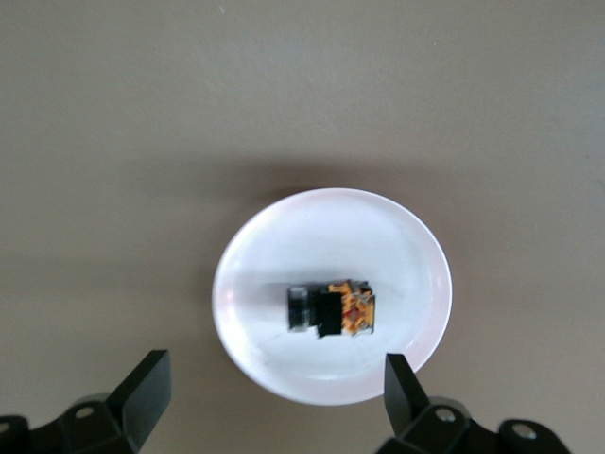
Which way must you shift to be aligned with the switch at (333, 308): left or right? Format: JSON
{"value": "right"}
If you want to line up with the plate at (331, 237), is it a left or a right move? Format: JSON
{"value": "right"}
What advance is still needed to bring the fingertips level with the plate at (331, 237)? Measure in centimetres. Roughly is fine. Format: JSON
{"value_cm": 13}
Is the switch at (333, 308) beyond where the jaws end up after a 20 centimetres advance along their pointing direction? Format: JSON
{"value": false}
